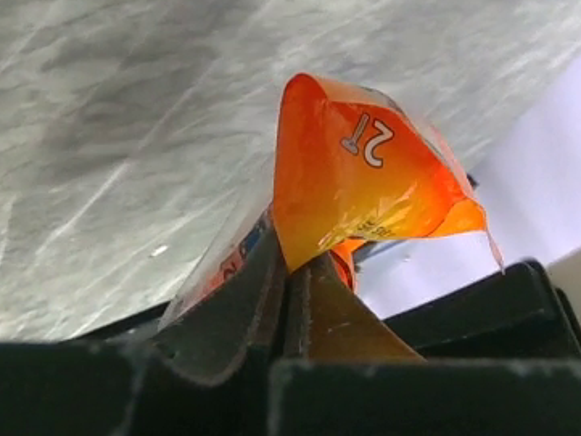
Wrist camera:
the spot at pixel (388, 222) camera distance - 12 centimetres.
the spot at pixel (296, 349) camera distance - 8 centimetres.
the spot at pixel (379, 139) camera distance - 12 centimetres.
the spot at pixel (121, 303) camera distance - 38 centimetres.
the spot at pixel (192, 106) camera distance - 25 centimetres.
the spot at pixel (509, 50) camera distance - 43 centimetres.
